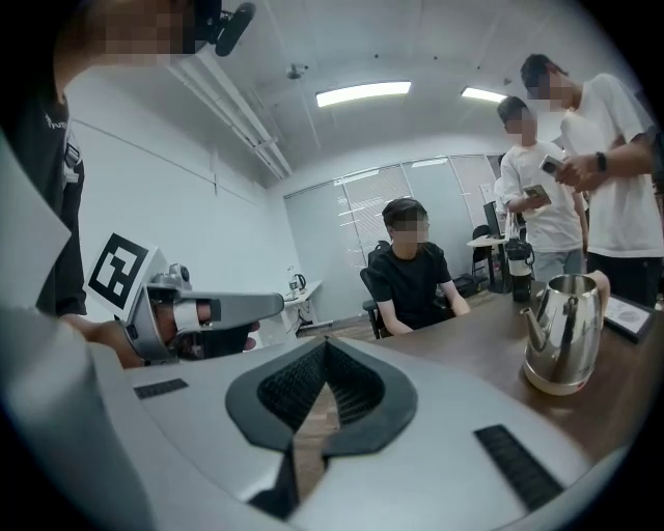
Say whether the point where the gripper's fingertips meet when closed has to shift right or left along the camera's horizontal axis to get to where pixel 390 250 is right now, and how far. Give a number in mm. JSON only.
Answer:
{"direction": "right", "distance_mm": 346}

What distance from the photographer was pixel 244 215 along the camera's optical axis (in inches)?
71.54

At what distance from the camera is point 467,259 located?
235.0cm

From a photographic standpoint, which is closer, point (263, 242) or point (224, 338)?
point (224, 338)

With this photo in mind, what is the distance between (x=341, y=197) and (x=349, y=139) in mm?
1206

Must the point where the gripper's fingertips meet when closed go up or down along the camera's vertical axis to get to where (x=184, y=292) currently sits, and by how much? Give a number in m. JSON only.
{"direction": "up", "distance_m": 0.026}

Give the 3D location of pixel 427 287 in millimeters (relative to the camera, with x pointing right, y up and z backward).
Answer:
(542, -149, -780)

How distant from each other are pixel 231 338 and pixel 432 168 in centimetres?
352.3

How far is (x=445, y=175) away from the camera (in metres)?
2.36

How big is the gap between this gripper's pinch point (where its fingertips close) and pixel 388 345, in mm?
444

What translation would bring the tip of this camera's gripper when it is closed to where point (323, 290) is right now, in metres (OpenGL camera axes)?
(-0.106, -0.460, -2.545)

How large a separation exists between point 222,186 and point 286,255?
4.823 ft

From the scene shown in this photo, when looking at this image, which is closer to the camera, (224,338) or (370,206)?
(224,338)

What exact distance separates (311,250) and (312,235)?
25.0cm

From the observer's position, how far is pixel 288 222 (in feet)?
8.81

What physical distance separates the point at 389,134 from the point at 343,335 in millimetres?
3613

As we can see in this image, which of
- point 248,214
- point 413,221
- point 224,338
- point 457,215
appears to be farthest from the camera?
point 457,215

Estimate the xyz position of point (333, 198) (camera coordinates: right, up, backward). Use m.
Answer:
(0.066, 1.080, -2.612)

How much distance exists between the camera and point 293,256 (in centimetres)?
265.7

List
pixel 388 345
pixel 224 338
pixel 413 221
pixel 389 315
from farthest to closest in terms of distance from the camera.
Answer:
pixel 389 315 → pixel 413 221 → pixel 388 345 → pixel 224 338

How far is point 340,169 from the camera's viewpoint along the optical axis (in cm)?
256.5

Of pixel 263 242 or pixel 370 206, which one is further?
pixel 370 206

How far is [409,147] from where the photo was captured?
2413 millimetres

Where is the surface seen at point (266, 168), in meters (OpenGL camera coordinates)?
(-1.231, 1.792, -2.671)

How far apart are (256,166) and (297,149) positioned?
0.83 meters

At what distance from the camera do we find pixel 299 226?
2681 millimetres

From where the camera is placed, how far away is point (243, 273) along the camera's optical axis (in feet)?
5.09
